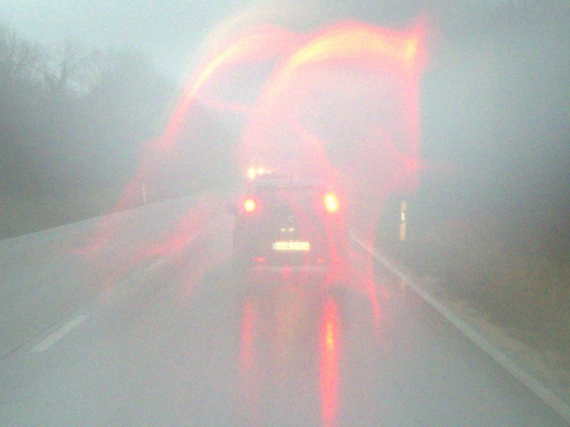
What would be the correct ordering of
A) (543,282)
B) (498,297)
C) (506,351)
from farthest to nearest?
(543,282) > (498,297) > (506,351)

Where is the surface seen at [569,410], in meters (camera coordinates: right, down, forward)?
(1.83, 1.26, 11.26)

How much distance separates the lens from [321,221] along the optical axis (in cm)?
2408

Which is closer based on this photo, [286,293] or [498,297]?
[498,297]

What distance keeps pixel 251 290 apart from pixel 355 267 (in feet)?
4.80

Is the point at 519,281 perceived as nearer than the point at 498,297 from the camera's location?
No

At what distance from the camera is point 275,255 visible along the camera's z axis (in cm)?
2399

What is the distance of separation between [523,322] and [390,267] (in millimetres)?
6134

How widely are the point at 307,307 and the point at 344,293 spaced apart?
1.78ft

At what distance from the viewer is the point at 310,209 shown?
24.1 metres

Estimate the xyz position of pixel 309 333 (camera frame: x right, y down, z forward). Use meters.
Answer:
(0.34, 1.63, 23.98)

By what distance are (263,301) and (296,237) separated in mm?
973

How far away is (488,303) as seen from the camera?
67.1 ft

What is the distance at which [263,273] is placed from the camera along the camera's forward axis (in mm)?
24055

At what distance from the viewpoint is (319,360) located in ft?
78.8

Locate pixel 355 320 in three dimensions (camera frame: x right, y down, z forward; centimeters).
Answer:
(95, 144, 2382)

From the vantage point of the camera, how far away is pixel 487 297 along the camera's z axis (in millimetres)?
20912

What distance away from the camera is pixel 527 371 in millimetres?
13897

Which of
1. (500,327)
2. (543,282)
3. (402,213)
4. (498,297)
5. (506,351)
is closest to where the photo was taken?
(506,351)

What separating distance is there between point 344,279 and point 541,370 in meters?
10.1

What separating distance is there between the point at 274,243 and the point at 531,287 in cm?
361

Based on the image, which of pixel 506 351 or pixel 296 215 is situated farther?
pixel 296 215

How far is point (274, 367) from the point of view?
24132mm
